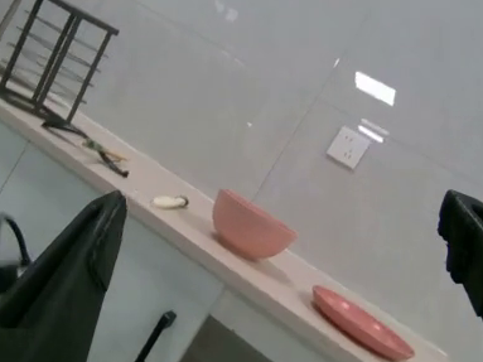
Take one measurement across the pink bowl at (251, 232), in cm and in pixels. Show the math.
True size ~ 12.1 cm
Edges: (214, 208), (279, 251)
Apparent size = sqrt((279 - 214)**2 + (251 - 208)**2) = 78 px
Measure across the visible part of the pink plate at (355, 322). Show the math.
True size ~ 15.0 cm
Edges: (312, 291), (407, 359)
Apparent size = sqrt((407 - 312)**2 + (359 - 291)**2) = 117 px
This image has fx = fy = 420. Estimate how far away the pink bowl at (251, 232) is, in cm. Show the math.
Depth = focal length * true size / apparent size = 420 * 12.1 / 78 = 65.2 cm
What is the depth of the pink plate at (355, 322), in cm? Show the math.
Depth = focal length * true size / apparent size = 420 * 15.0 / 117 = 53.8 cm
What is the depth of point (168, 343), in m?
0.539
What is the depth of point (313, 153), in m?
1.094
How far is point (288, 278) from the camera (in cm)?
68.4
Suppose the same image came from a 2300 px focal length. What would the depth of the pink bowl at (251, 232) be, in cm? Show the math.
Depth = focal length * true size / apparent size = 2300 * 12.1 / 78 = 356.8 cm
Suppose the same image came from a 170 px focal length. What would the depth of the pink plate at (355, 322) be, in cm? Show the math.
Depth = focal length * true size / apparent size = 170 * 15.0 / 117 = 21.8 cm
